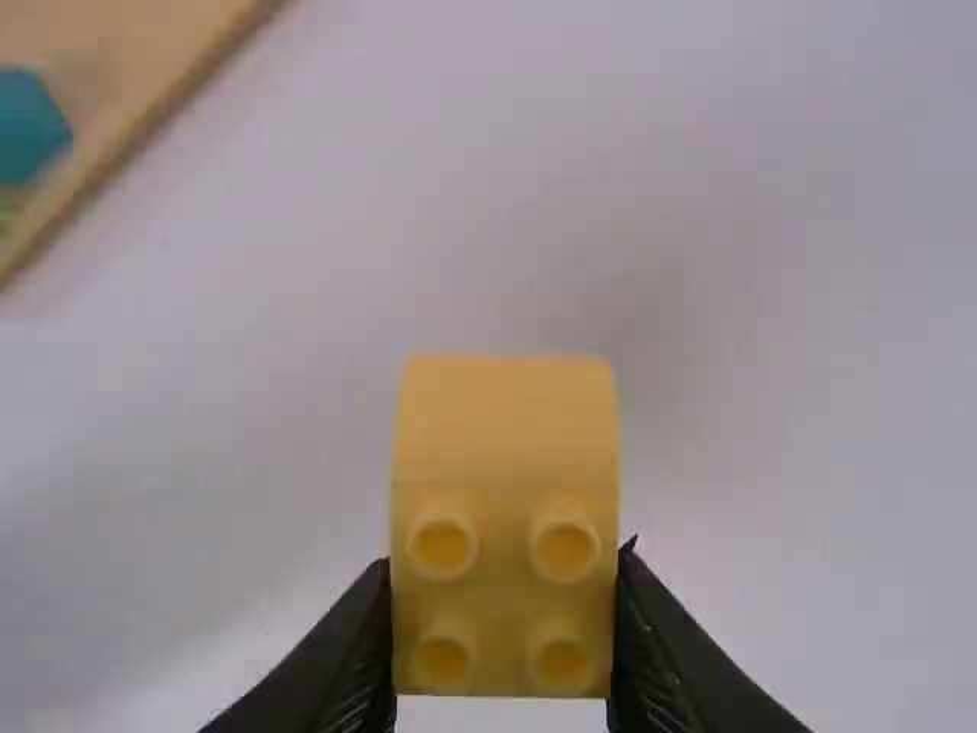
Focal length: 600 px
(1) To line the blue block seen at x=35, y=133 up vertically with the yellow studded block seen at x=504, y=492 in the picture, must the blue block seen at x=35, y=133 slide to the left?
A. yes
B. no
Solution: B. no
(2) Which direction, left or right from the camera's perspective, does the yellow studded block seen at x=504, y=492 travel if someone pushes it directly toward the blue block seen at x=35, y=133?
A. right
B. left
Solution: B. left
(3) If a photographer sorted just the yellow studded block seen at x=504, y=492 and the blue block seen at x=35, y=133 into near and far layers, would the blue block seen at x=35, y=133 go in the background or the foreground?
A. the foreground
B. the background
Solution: B. the background
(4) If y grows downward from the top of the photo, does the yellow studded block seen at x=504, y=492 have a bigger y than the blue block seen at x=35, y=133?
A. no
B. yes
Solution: B. yes
